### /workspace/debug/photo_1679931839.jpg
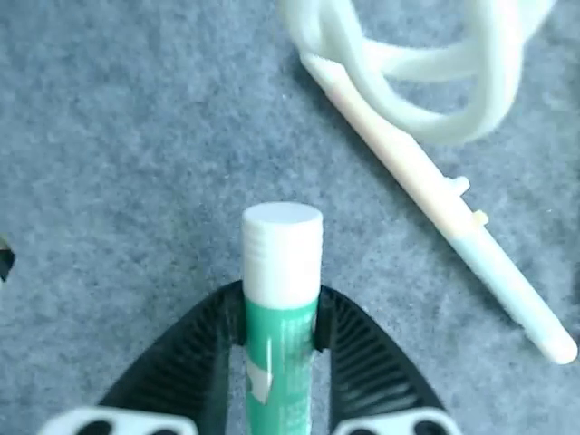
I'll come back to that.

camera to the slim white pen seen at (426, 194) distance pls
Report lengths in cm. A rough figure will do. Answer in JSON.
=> {"result_cm": 13}
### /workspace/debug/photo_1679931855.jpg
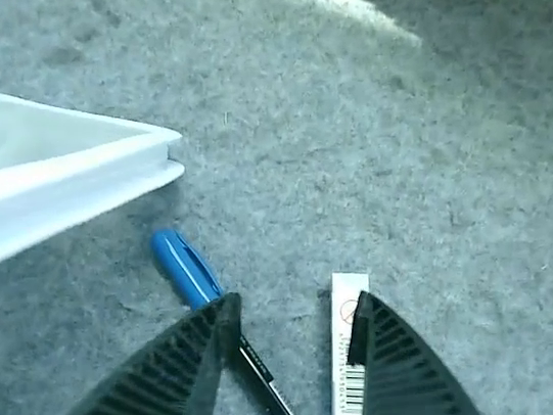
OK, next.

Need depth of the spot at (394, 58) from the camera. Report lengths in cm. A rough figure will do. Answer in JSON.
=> {"result_cm": 24}
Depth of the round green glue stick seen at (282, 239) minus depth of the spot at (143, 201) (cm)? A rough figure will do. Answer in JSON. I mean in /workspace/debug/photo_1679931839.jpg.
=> {"result_cm": -4}
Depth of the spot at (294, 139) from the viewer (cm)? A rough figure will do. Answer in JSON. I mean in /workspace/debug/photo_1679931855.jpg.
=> {"result_cm": 23}
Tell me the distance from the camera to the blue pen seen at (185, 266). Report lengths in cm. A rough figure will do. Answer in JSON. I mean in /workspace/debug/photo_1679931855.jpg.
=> {"result_cm": 20}
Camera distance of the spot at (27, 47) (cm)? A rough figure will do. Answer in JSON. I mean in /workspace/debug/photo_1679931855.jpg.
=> {"result_cm": 25}
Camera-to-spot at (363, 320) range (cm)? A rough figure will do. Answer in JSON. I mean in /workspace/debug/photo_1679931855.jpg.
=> {"result_cm": 12}
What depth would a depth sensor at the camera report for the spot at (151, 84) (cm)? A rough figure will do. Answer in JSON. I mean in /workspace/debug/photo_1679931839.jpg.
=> {"result_cm": 13}
